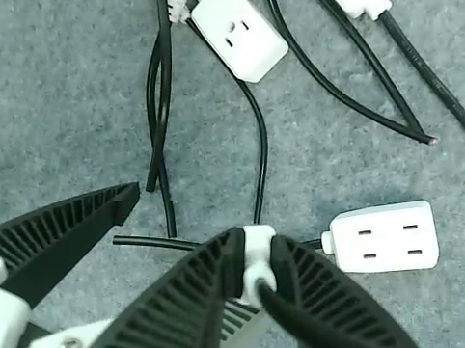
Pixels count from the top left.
Which side of the image should the plug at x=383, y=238 move toward to become horizontally centred?
Answer: left
Based on the image, is the plug less than 2 cm across?
Answer: no
